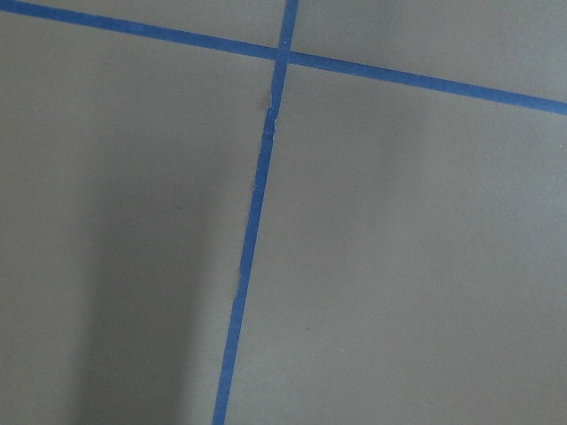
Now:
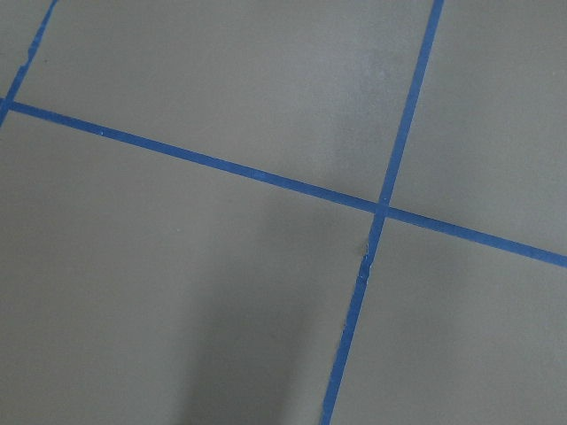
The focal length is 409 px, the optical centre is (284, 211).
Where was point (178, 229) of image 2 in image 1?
[51, 104]
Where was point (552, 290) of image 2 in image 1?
[465, 124]
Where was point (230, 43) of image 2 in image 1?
out of view
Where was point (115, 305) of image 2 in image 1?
out of view
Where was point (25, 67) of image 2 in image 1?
out of view
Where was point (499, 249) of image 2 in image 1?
[410, 86]
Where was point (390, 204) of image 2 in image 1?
[291, 48]
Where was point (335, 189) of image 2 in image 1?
[228, 36]
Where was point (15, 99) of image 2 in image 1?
out of view
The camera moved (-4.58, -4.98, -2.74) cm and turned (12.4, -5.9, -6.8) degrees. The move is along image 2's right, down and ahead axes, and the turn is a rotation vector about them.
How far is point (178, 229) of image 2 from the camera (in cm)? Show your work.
In image 1: (51, 104)
Lens distortion: small
With the camera's turn undone = (51, 104) rotated by (-12.4, 5.9, 6.8) degrees = (119, 176)
Parallax in x = 119 - 178 = -59 px
Pixels from centre = 119 - 284 = -165 px
Depth = (focal length · move right - pixels from centre · move ahead) / parallax = (409 · (-4.58) - (-165) · (-2.74)) / (-59) = (-1873.22 - 452.1) / (-59) = -2325.32 / (-59) = 39.4 cm
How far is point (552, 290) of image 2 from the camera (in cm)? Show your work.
In image 1: (465, 124)
Lens distortion: small
With the camera's turn undone = (465, 124) rotated by (-12.4, 5.9, 6.8) degrees = (519, 237)
Parallax in y = 237 - 290 = -53 px
Pixels from centre = 237 - 211 = 26 px
Depth = (focal length · move down - pixels from centre · move ahead) / parallax = (409 · (-4.98) - 26 · (-2.74)) / (-53) = (-2036.82 - (-71.24)) / (-53) = -1965.58 / (-53) = 37.1 cm
